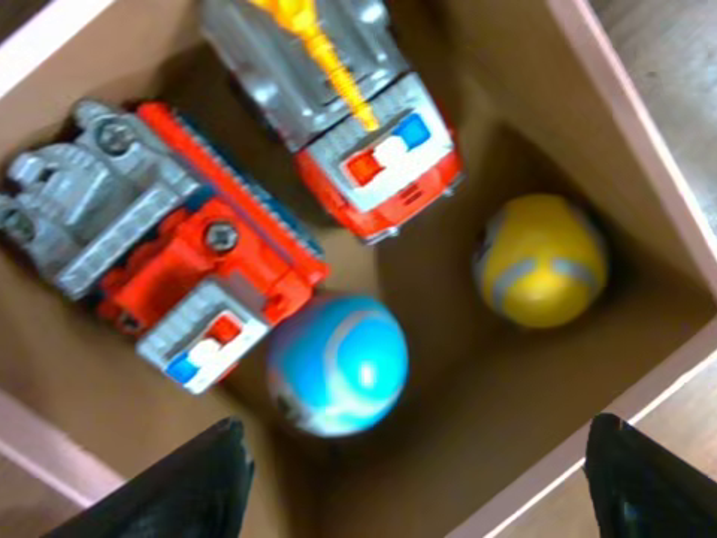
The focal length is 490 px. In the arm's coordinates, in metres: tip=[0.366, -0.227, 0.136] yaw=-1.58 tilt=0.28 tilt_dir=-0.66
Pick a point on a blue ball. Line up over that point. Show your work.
Blue ball: at (336, 375)
Spot straight below the gripper: (370, 272)
Offset right in the picture ≈ -0.017 m
Offset up in the picture ≈ -0.029 m
Picture right, in the arm's axes = (cos(yaw), sin(yaw)) = (cos(-1.58), sin(-1.58)) = (-0.009, -1.000)
Picture up, in the arm's axes = (-sin(yaw), cos(yaw)) = (1.000, -0.009)
Move = offset right · picture right + offset up · picture up = -0.017 · (-0.009, -1.000) + (-0.029) · (1.000, -0.009) = (-0.029, 0.017) m
Goal = tip + move = (0.366, -0.227) + (-0.029, 0.017) = (0.337, -0.210) m
Length of the move = √((-0.029)² + 0.017²) = 0.034 m
Lined up before moving (within 0.02 m)? 0.034 ≥ 0.02, so no
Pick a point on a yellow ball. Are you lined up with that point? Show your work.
Yellow ball: at (542, 253)
Spot straight below the gripper: (370, 272)
Offset right in the picture ≈ 0.063 m
Offset up in the picture ≈ 0.018 m
Picture right, in the arm's axes = (cos(yaw), sin(yaw)) = (cos(-1.58), sin(-1.58)) = (-0.009, -1.000)
Picture up, in the arm's axes = (-sin(yaw), cos(yaw)) = (1.000, -0.009)
Move = offset right · picture right + offset up · picture up = 0.063 · (-0.009, -1.000) + 0.018 · (1.000, -0.009) = (0.017, -0.063) m
Goal = tip + move = (0.366, -0.227) + (0.017, -0.063) = (0.383, -0.290) m
Length of the move = √(0.017² + (-0.063)²) = 0.065 m
Lined up (within 0.02 m)? 0.065 ≥ 0.02, so no
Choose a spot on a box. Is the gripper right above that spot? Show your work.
Box: at (54, 393)
Spot straight below the gripper: (370, 272)
Offset right in the picture ≈ -0.097 m
Offset up in the picture ≈ -0.013 m
Picture right, in the arm's axes = (cos(yaw), sin(yaw)) = (cos(-1.58), sin(-1.58)) = (-0.009, -1.000)
Picture up, in the arm's axes = (-sin(yaw), cos(yaw)) = (1.000, -0.009)
Move = offset right · picture right + offset up · picture up = -0.097 · (-0.009, -1.000) + (-0.013) · (1.000, -0.009) = (-0.012, 0.097) m
Goal = tip + move = (0.366, -0.227) + (-0.012, 0.097) = (0.354, -0.130) m
Length of the move = √((-0.012)² + 0.097²) = 0.098 m
Lined up (within 0.02 m)? 0.098 ≥ 0.02, so no
